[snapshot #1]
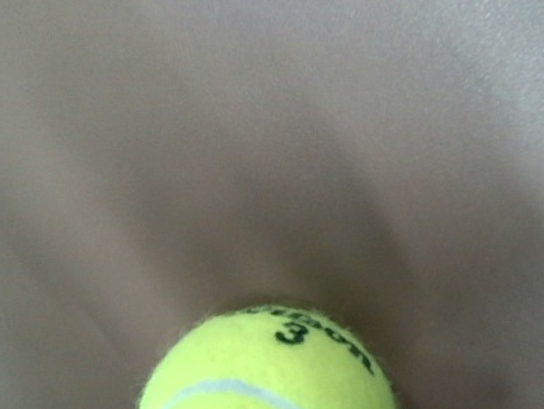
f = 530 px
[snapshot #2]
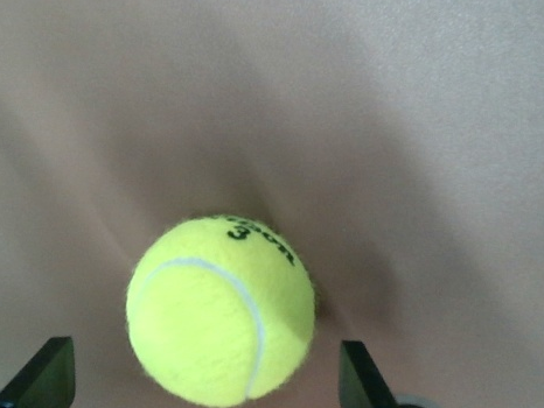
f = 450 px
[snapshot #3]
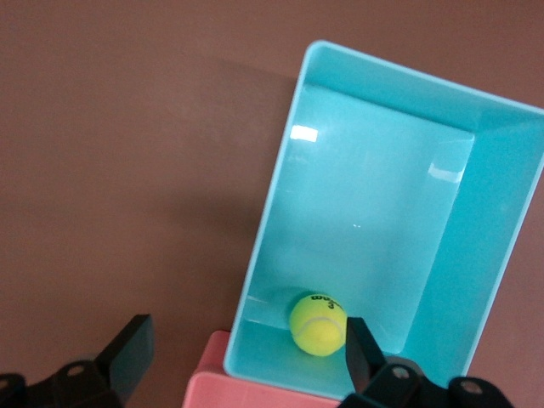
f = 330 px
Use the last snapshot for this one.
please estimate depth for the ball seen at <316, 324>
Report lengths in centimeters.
36.7 centimeters

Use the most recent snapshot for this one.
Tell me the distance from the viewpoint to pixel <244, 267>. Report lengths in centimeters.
40.2 centimeters

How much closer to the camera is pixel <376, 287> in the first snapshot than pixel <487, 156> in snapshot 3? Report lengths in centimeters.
22.2 centimeters

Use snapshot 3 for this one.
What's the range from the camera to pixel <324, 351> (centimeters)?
37.4 centimeters

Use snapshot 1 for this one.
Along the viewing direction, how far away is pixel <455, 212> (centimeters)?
13.4 centimeters

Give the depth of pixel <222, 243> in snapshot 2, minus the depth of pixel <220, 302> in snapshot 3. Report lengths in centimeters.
-25.7 centimeters

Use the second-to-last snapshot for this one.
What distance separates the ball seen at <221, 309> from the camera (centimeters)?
14.1 centimeters

